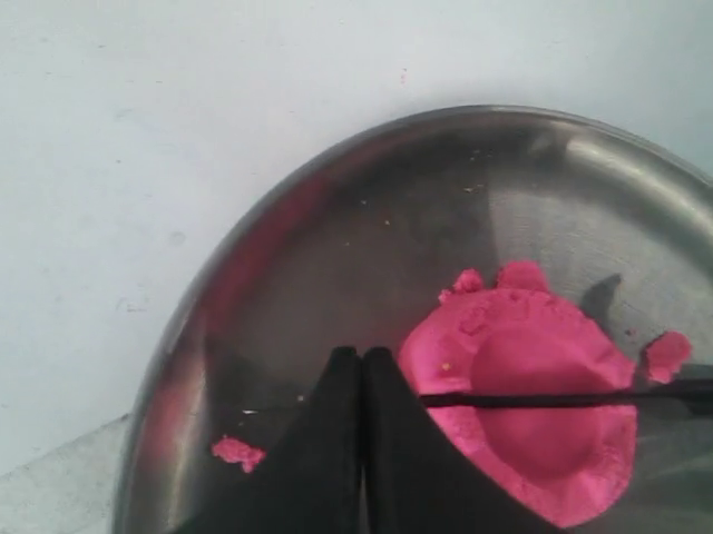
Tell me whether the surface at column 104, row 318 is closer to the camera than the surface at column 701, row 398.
yes
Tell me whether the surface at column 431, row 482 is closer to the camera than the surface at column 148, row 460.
yes
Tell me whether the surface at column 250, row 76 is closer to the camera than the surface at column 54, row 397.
no
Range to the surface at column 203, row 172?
0.172 m
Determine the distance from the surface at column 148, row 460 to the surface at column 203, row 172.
0.083 m
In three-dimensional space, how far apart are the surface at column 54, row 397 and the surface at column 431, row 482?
0.117 m
